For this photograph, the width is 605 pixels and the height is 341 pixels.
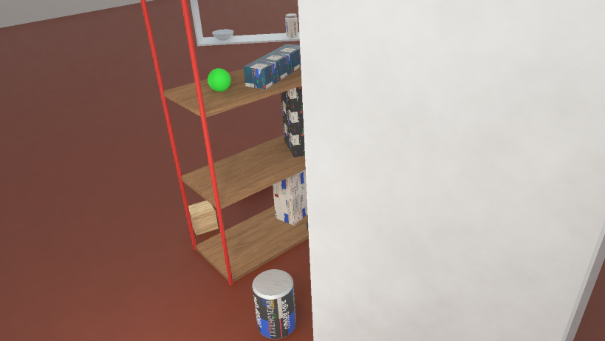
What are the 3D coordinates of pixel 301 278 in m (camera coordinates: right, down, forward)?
(-0.002, 0.232, 0.966)

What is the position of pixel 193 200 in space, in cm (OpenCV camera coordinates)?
(-30.1, 8.2, 124.9)

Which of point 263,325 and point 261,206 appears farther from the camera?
point 261,206

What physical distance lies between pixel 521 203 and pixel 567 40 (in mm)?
131

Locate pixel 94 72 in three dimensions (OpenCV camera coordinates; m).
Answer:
(-1.076, -0.507, 2.328)

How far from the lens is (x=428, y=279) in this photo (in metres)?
0.450

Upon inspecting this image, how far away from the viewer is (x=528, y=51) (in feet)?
1.020

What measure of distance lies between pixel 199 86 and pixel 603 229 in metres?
0.591

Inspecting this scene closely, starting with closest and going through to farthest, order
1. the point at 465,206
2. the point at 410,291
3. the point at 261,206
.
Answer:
1. the point at 465,206
2. the point at 410,291
3. the point at 261,206

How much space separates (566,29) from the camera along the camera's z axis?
293mm

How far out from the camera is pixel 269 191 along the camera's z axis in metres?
1.268

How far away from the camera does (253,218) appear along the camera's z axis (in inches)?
45.15

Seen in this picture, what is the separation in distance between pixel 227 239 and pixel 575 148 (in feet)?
2.834

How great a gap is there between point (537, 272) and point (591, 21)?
0.684 ft

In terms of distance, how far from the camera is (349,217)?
18.42 inches

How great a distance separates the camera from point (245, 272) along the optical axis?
980 mm

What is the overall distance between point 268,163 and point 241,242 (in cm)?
21.0

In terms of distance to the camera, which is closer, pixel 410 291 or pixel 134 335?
pixel 410 291

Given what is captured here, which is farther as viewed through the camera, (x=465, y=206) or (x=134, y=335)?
(x=134, y=335)

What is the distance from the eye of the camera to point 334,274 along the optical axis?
1.706 feet

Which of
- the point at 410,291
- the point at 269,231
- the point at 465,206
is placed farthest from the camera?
the point at 269,231

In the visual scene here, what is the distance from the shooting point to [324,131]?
1.421 feet

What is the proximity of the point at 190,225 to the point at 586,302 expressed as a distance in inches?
30.93
